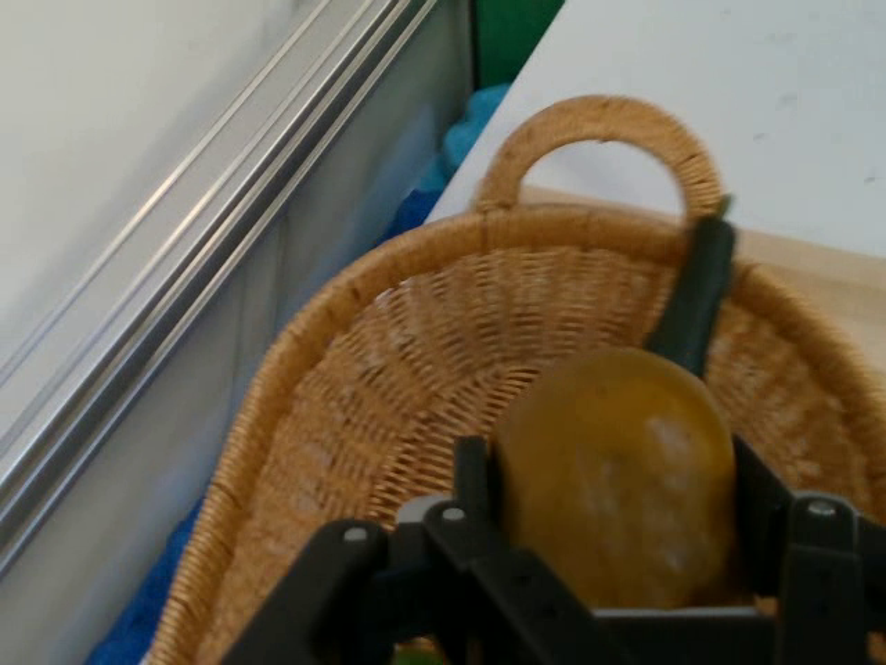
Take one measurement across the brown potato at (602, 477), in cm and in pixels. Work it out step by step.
Real size ~ 4.3 cm
Opposite edges: (503, 477), (733, 477)
Apparent size = 733 - 503 = 230 px
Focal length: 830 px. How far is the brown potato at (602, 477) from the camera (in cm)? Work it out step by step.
Distance = focal length * real size / apparent size = 830 * 4.3 / 230 = 15.5 cm
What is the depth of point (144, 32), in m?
0.550
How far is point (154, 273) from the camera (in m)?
0.521
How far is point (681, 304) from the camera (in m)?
0.341
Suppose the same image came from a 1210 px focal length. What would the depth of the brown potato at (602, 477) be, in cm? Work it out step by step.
Distance = focal length * real size / apparent size = 1210 * 4.3 / 230 = 22.6 cm
